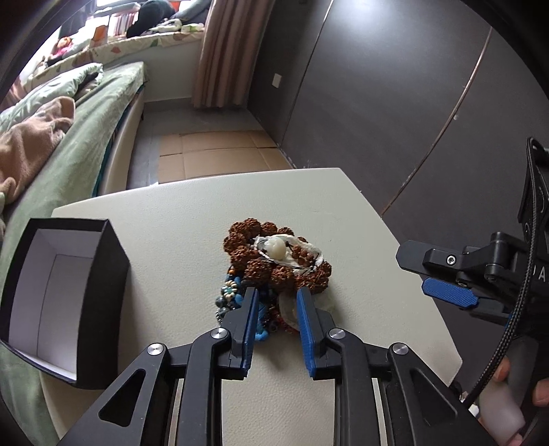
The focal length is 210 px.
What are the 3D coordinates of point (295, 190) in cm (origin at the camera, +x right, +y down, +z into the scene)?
(2.4, -6.0, 26.1)

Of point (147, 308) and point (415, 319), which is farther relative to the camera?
point (415, 319)

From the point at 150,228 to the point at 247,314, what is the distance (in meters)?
0.147

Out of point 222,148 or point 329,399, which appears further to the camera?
point 222,148

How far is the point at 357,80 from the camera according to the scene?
0.563 metres

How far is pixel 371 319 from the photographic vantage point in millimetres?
179

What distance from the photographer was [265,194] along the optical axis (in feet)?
0.805

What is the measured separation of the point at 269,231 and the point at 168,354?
0.126m

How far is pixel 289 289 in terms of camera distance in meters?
0.151

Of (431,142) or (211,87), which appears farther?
(211,87)

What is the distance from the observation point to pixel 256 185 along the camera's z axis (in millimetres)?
251

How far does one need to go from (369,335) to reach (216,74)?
5.066 ft

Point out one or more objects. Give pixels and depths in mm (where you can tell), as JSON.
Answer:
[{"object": "whitish pendant", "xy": [278, 248], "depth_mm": 156}, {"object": "black box", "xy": [65, 302]}, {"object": "thin wire bangle", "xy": [292, 257]}]

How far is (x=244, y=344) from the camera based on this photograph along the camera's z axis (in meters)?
0.076

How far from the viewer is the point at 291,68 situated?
858 millimetres

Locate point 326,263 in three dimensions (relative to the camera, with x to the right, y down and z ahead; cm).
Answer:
(4.0, 2.0, 16.5)

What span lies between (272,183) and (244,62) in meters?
1.402

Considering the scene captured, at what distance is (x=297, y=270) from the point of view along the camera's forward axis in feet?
0.507
